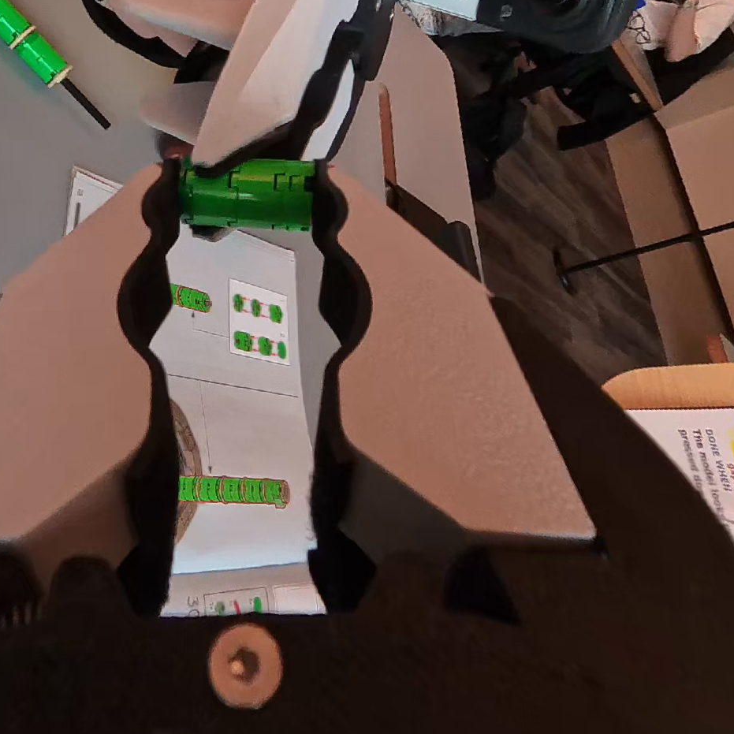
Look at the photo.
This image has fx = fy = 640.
depth of the surface at <468, 672>
[1] 2.3 inches
[2] 3.6 inches
[3] 5.6 inches
=> [1]
What's the camera depth reading for the surface at <667, 37>?
[1] 89.7 inches
[2] 125.9 inches
[3] 176.7 inches
=> [1]
Which is farther away in this picture, the surface at <340, 360> or the surface at <1, 80>?
[1] the surface at <1, 80>
[2] the surface at <340, 360>
=> [1]
Measure the surface at <468, 672> to the surface at <340, 360>, straight line.
[1] 3.2 inches
[2] 14.2 inches
[3] 1.5 inches
[4] 6.8 inches
=> [3]
